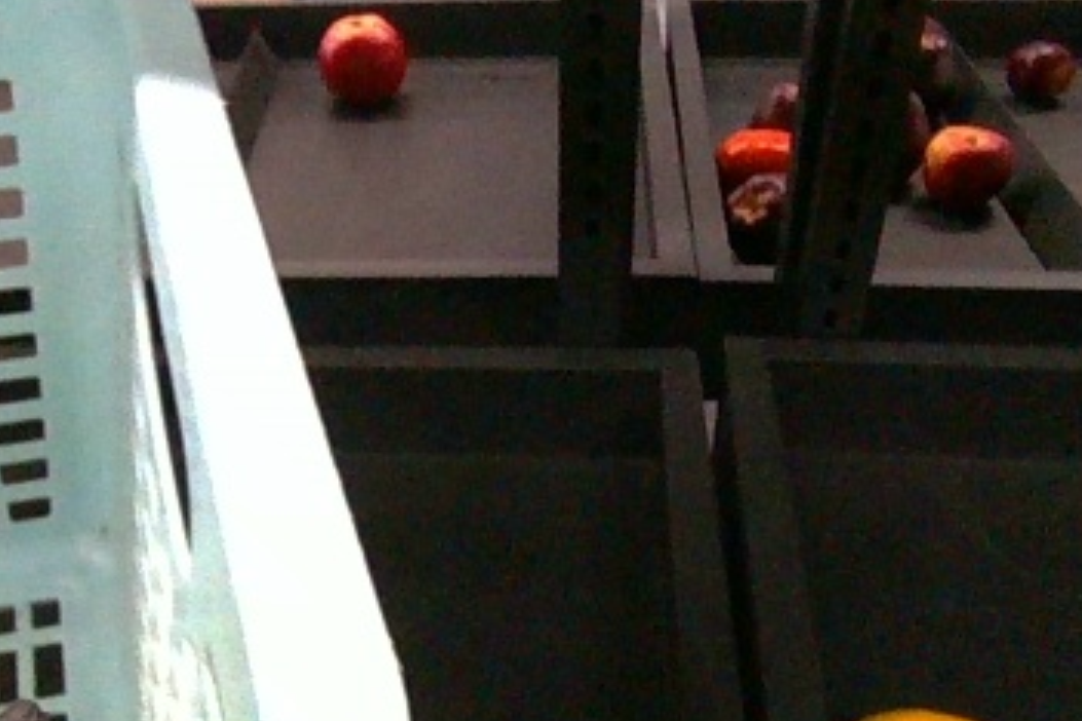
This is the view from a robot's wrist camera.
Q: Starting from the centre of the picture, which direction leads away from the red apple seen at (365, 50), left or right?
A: right
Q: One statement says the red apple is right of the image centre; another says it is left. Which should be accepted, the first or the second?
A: the second
